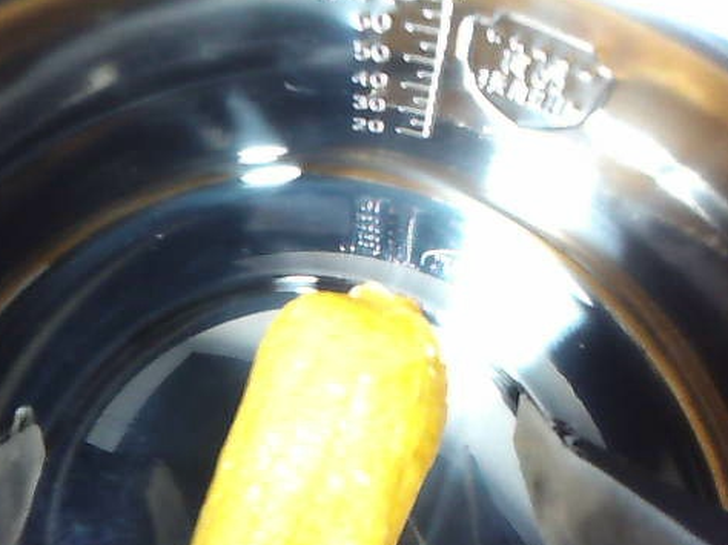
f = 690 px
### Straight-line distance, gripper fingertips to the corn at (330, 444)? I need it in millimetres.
Right now, the corn at (330, 444) is 19 mm from the gripper tips.

